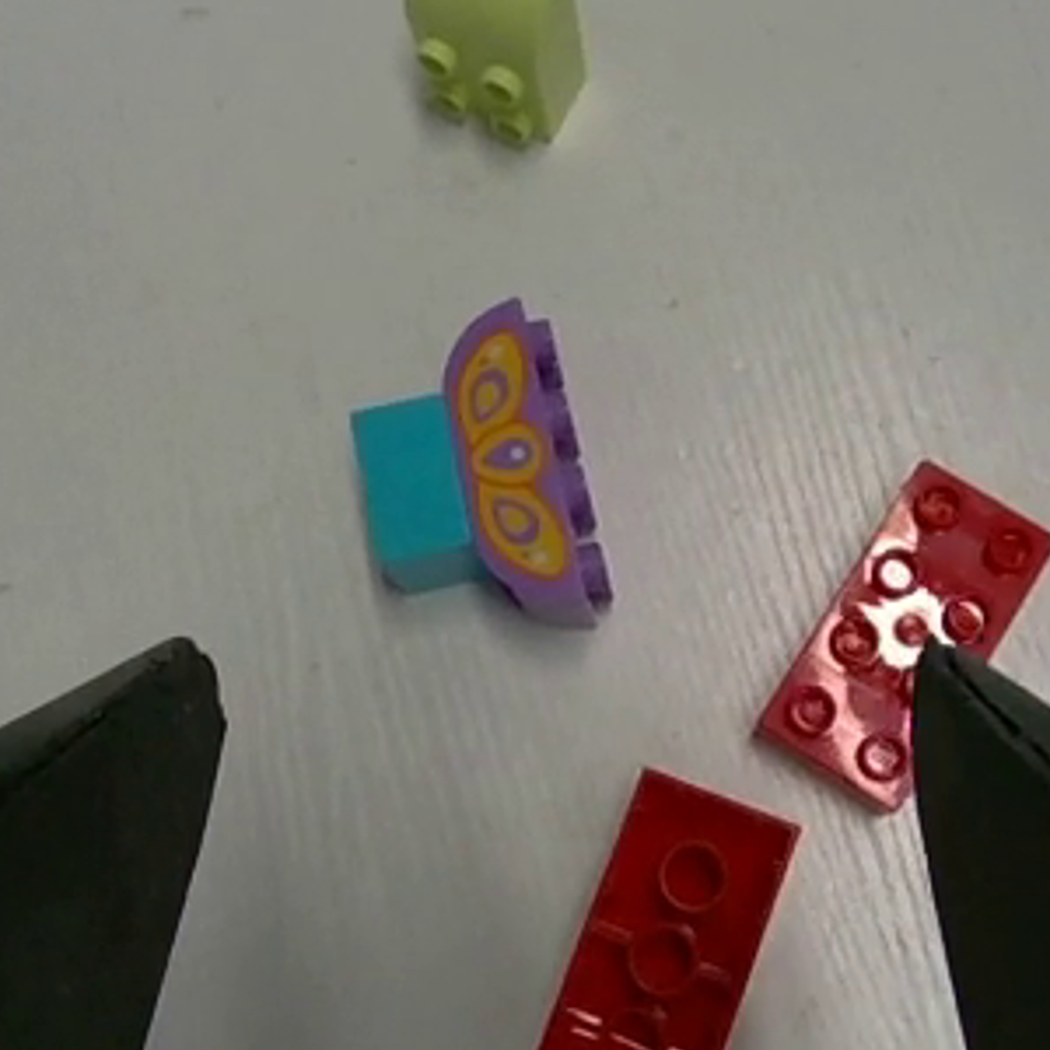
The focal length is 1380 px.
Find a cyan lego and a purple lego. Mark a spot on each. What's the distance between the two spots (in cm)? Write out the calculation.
Cyan lego: pixel (414, 488), depth ≈ 26.7 cm
Purple lego: pixel (516, 435), depth ≈ 26.8 cm
Offset in the image plane ≈ 2.2 cm
Depth offset = 26.8 − 26.7 = 0.1 cm
Total distance = √(offset in the image plane² + depth offset²) = √(2.2² + 0.1²) = 2.2 cm
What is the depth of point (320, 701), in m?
0.289
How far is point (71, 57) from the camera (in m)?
0.329
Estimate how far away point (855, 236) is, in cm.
30.8
